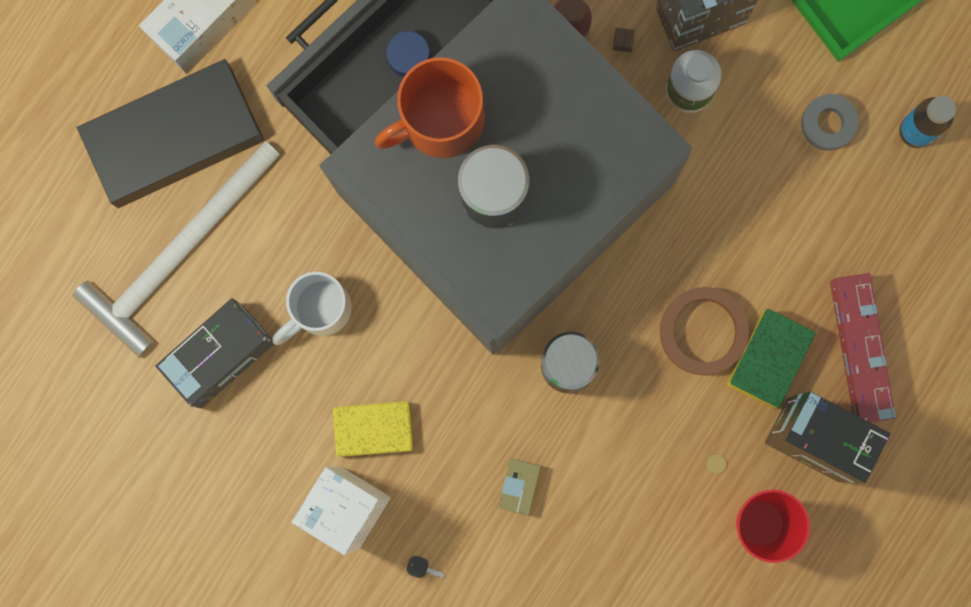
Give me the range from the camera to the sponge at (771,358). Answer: about 2.16 m
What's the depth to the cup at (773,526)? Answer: about 2.18 m
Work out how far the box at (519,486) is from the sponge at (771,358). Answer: about 0.33 m
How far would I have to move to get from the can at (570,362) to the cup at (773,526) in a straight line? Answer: about 0.33 m
